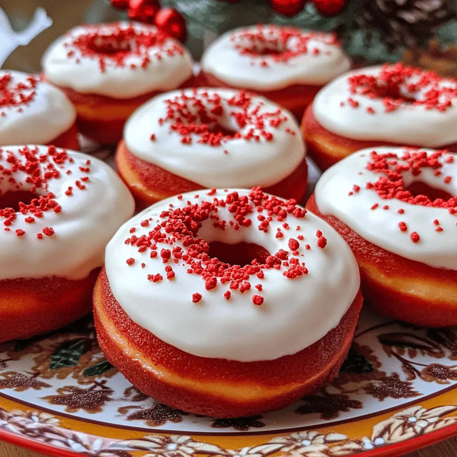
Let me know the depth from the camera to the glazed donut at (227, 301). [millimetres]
247 millimetres.

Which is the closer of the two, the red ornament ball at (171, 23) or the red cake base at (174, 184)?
The red cake base.

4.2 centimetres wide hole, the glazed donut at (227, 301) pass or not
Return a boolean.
False

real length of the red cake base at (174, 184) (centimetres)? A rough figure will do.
8 centimetres.

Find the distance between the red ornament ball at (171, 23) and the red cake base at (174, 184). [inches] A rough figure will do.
6 inches.

